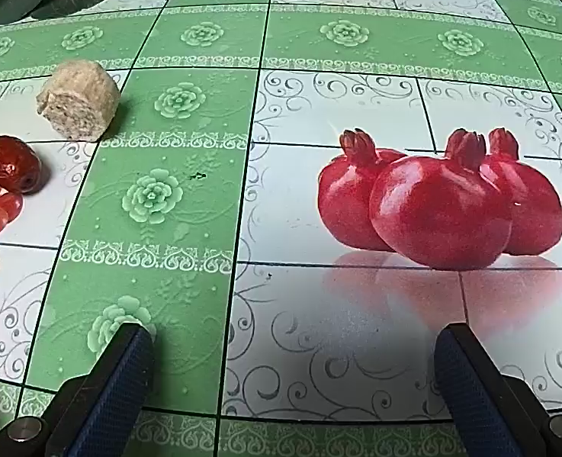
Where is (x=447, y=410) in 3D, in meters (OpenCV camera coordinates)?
(0.043, 0.047, 0.110)

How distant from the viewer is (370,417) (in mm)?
111

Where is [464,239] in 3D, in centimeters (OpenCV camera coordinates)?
(5.8, 0.4, 14.1)

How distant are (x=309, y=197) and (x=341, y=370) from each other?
5.8 centimetres

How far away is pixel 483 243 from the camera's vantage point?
0.461 ft

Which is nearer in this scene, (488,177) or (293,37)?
(488,177)

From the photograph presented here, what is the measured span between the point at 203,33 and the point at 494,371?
0.634ft

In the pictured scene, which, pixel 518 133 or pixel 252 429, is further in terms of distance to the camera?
pixel 518 133

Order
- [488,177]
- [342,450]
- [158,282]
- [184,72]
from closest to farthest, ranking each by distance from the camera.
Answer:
[342,450] < [158,282] < [488,177] < [184,72]

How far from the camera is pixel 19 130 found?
6.96 inches

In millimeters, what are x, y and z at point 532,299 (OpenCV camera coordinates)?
(77, 22, 128)

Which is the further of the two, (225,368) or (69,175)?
(69,175)

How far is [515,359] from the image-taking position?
0.385 ft

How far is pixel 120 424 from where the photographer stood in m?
0.090

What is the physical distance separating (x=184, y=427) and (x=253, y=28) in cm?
18.0

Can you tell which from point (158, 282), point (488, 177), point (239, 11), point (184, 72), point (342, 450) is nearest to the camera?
point (342, 450)

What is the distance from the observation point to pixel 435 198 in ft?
0.496

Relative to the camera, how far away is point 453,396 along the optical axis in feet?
0.331

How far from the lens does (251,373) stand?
119 mm

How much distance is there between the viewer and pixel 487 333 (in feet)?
0.402

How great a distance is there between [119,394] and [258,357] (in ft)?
0.136

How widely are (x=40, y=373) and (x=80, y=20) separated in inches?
7.87

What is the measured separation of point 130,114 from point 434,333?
13.8 cm
